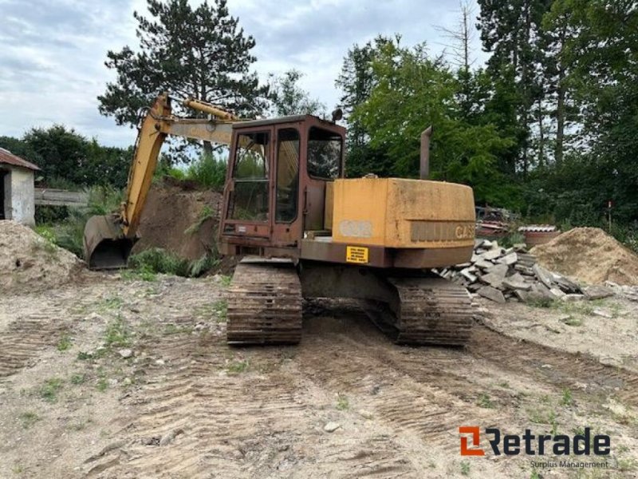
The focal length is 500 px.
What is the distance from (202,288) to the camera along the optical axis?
849cm

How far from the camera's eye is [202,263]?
36.9 feet

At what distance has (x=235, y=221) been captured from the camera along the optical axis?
5.76 m

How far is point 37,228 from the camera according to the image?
1631 cm

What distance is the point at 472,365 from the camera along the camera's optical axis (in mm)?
4840

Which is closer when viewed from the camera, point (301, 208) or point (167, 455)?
point (167, 455)

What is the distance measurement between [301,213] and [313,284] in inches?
34.9

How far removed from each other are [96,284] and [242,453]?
6569 millimetres

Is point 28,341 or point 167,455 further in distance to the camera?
point 28,341

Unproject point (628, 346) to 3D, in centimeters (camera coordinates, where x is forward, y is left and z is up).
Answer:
(582, -361, -125)

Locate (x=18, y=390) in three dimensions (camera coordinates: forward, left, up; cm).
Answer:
(390, 234, -118)

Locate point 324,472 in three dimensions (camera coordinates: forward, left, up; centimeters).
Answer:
(272, -3, -127)

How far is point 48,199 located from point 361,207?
21245 mm

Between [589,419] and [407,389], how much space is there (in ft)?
4.25

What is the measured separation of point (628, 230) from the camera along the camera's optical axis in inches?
597

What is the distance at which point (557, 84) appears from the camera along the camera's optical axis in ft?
86.3

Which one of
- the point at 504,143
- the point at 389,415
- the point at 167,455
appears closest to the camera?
the point at 167,455

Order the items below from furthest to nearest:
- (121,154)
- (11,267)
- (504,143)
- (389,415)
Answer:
1. (121,154)
2. (504,143)
3. (11,267)
4. (389,415)

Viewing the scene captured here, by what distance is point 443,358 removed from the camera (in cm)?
500

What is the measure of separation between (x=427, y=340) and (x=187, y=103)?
201 inches

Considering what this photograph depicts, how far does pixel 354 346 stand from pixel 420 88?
1320 centimetres

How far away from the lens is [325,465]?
9.16 feet

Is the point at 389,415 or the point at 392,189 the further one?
the point at 392,189
